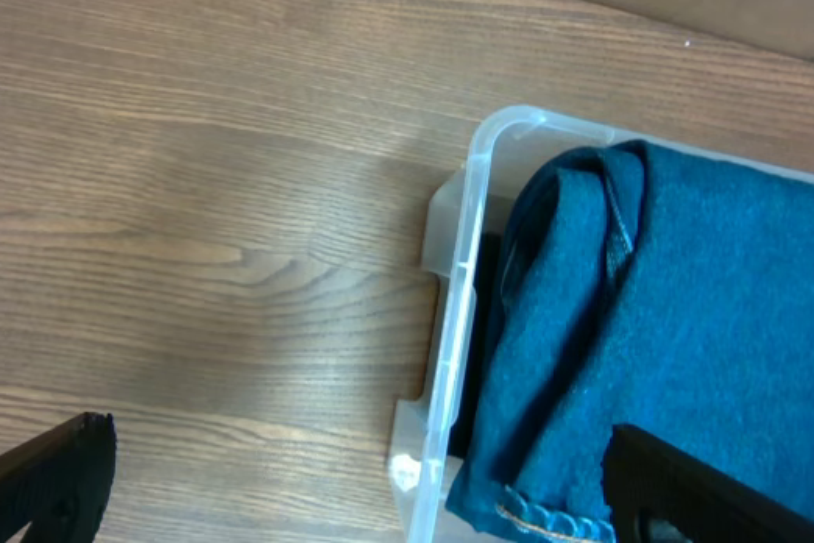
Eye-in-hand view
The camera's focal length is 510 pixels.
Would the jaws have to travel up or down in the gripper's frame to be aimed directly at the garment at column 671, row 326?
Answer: down
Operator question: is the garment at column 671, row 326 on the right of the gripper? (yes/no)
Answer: yes
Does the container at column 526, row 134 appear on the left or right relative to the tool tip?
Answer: right
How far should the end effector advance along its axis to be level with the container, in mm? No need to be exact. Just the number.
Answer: 207
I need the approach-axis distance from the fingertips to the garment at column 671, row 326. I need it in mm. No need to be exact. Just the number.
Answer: 165
